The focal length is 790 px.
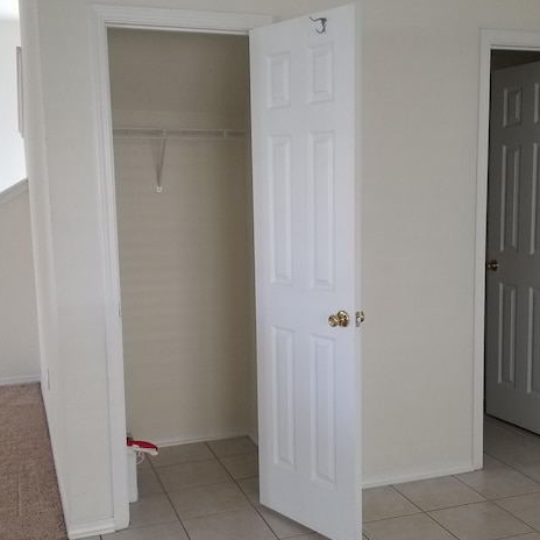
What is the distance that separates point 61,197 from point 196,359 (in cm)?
151

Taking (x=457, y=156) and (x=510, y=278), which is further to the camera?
(x=510, y=278)

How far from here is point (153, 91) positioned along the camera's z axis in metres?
3.93

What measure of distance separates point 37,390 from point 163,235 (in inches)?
75.3

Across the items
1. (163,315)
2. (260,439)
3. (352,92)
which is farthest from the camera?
(163,315)

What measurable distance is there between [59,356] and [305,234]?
1.07 metres

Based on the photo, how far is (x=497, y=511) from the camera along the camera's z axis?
324 centimetres

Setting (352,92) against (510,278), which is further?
(510,278)

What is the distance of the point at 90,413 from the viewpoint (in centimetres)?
313

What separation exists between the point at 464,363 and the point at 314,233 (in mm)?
1161

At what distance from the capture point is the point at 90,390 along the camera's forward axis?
123 inches

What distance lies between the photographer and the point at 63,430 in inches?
125

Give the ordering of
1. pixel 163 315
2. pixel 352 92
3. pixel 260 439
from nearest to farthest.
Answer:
pixel 352 92, pixel 260 439, pixel 163 315

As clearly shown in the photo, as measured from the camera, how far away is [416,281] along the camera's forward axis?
354 cm

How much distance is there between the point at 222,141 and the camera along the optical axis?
13.8 ft

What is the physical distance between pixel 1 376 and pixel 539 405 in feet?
11.9

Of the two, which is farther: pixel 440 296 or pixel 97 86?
pixel 440 296

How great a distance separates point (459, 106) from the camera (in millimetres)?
3512

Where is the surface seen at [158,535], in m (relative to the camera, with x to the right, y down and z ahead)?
(-0.44, 1.05, 3.10)

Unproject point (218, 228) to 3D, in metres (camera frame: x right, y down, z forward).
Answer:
(-0.28, -0.22, 4.24)

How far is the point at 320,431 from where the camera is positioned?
305 cm

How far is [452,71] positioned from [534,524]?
196 cm

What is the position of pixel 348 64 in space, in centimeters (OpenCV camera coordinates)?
(28, -72, 279)
